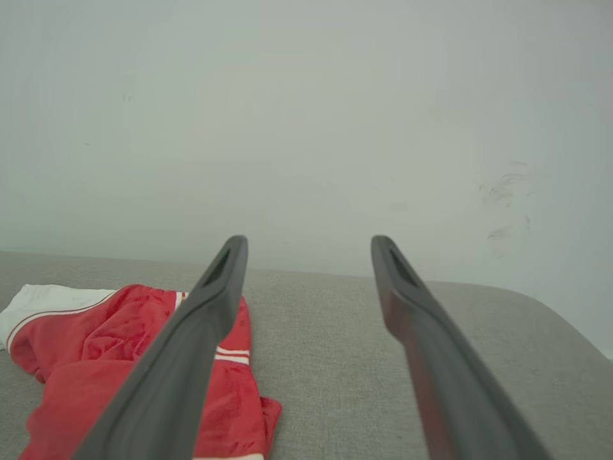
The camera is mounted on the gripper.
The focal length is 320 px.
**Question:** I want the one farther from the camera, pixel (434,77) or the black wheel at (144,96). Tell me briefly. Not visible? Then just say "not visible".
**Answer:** not visible

**Question:** Who's closer to the camera, pixel (420,108) or pixel (380,400)? Use a full sentence.
**Answer:** Measured from the camera, the closer of pixel (420,108) and pixel (380,400) is pixel (380,400).

**Question:** Which is farther out, pixel (83,243) or pixel (94,84)? Use a full sentence.
**Answer:** Seen from the camera, of pixel (83,243) and pixel (94,84) the further one is pixel (83,243).

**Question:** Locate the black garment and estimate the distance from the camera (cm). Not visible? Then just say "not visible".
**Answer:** not visible

